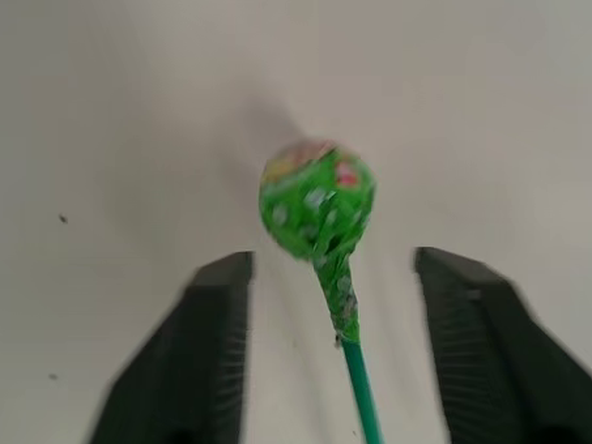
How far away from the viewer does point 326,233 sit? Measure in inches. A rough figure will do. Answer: 4 in
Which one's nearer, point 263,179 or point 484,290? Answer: Point 484,290
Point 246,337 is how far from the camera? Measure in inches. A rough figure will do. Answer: 3 in
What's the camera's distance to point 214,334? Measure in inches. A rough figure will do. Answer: 3 in
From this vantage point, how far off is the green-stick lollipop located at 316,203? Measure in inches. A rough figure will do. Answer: 4 in
